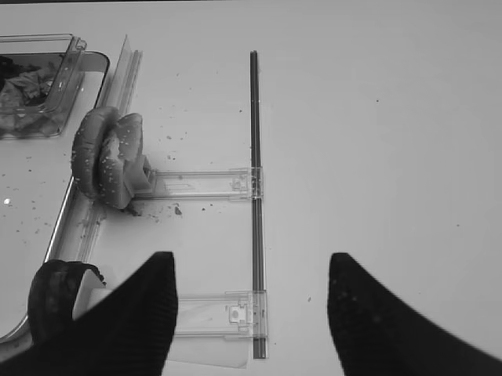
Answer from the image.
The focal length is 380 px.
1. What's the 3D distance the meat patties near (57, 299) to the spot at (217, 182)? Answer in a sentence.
The direct distance between the meat patties near (57, 299) and the spot at (217, 182) works out to 186 millimeters.
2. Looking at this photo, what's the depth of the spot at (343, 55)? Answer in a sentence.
The image puts the spot at (343, 55) at a depth of 532 millimeters.
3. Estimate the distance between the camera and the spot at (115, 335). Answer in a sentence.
The distance from the camera to the spot at (115, 335) is 75 millimeters.
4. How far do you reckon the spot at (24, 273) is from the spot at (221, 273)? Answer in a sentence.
Measured in 3D, the distance from the spot at (24, 273) to the spot at (221, 273) is 177 millimeters.
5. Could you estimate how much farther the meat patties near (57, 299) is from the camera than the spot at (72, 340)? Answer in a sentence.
The offset in depth of the meat patties near (57, 299) relative to the spot at (72, 340) is 202 millimeters.
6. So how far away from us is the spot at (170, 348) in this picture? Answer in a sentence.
The estimated depth of the spot at (170, 348) from the camera is 312 millimeters.
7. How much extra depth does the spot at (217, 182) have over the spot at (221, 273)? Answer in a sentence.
The depth gap between the spot at (221, 273) and the farther spot at (217, 182) is 60 millimeters.
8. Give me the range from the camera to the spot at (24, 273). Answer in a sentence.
Along the camera's viewing axis, the spot at (24, 273) is 350 millimeters out.
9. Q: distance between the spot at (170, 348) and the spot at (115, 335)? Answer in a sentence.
The distance from the spot at (170, 348) to the spot at (115, 335) is 264 millimeters.
